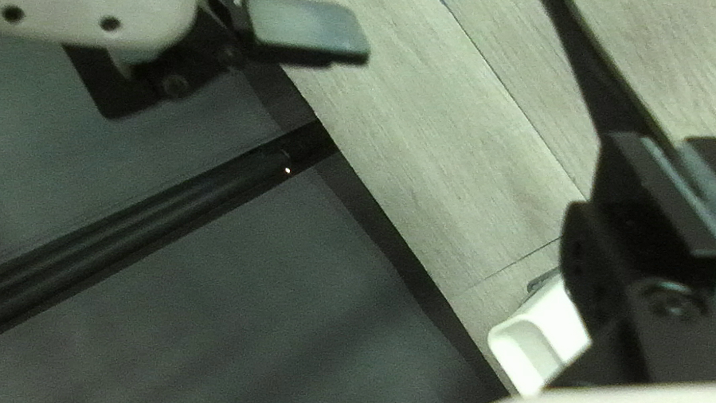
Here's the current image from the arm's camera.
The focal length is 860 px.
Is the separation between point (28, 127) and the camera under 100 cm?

Yes.

